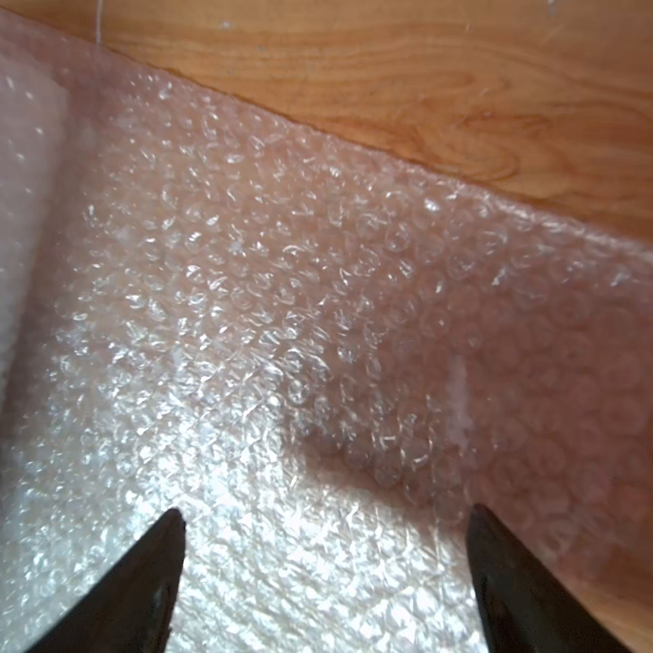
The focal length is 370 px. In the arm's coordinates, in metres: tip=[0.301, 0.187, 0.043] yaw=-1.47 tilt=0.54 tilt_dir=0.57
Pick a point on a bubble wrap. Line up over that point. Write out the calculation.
Bubble wrap: at (330, 347)
Going straight down, the gripper lands at: (353, 481)
Error right in the image ≈ -0.008 m
Error up in the image ≈ 0.042 m
Image right, in the arm's axes = (cos(yaw), sin(yaw)) = (cos(-1.47), sin(-1.47)) = (0.101, -0.995)
Image up, in the arm's axes = (-sin(yaw), cos(yaw)) = (0.995, 0.101)
Move = error right × image right + error up × image up = -0.008 × (0.101, -0.995) + 0.042 × (0.995, 0.101) = (0.041, 0.012) m
Target = tip + move = (0.301, 0.187) + (0.041, 0.012) = (0.342, 0.199) m
Length of the move = √(0.041² + 0.012²) = 0.043 m
Lined up before the move (within 0.02 m)? 0.043 ≥ 0.02, so no
